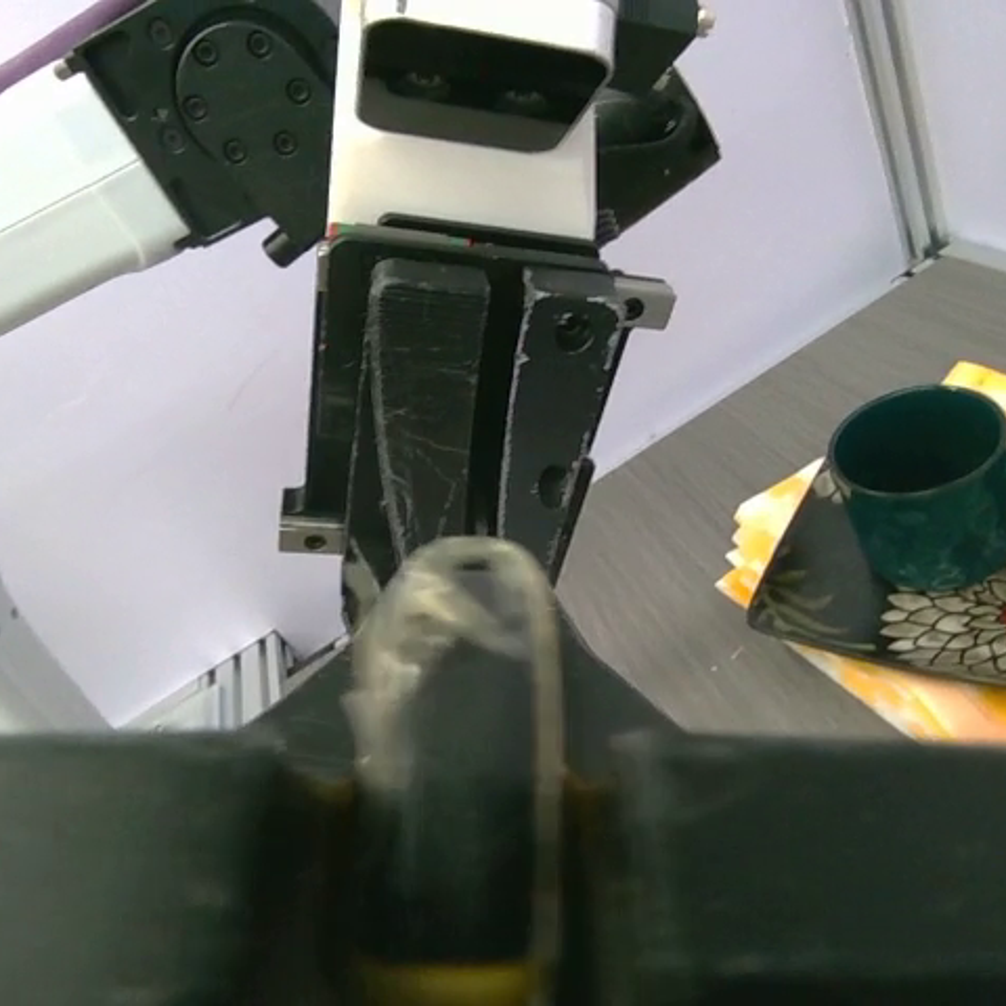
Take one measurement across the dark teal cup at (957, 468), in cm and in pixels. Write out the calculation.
Real size ≈ 10.8 cm
Edge pixels: (923, 386), (999, 568)
Size in pixels = √((999 - 923)² + (568 - 386)²) = 197 px
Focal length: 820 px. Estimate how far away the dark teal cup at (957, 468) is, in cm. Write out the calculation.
Distance = focal length × real size / size in pixels = 820 × 10.8 / 197 = 45.0 cm
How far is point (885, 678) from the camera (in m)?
0.439
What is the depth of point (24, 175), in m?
0.221
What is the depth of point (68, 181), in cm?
22.1
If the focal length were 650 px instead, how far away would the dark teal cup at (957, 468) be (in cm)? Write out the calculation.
Distance = focal length × real size / size in pixels = 650 × 10.8 / 197 = 35.6 cm
